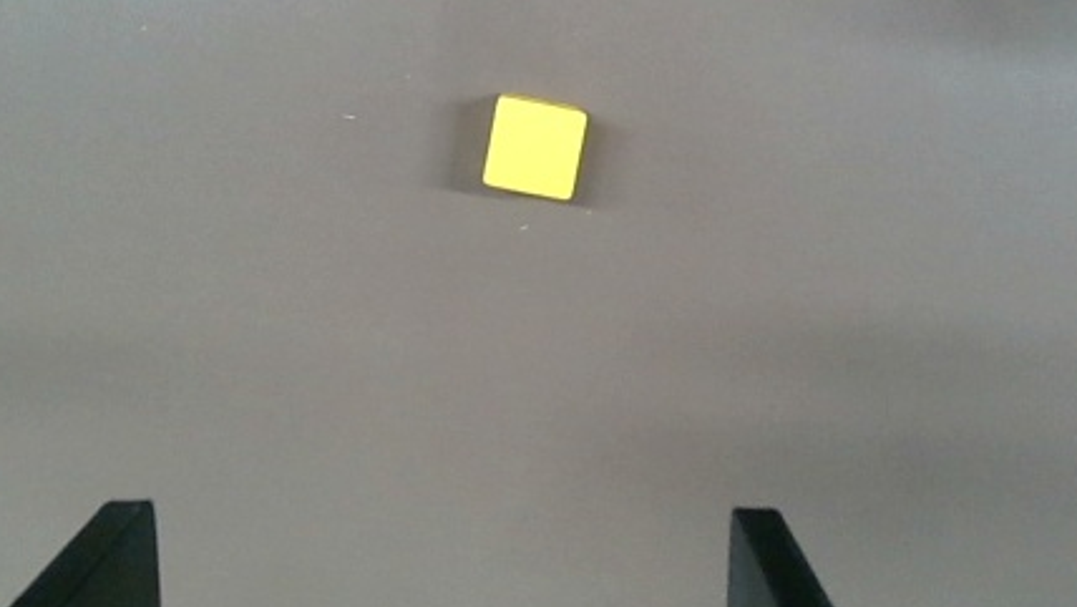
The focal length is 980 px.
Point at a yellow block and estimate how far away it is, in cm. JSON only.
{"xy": [537, 137], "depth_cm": 53.0}
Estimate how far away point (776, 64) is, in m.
0.573
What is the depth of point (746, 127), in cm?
57.7
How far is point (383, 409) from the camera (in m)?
0.600
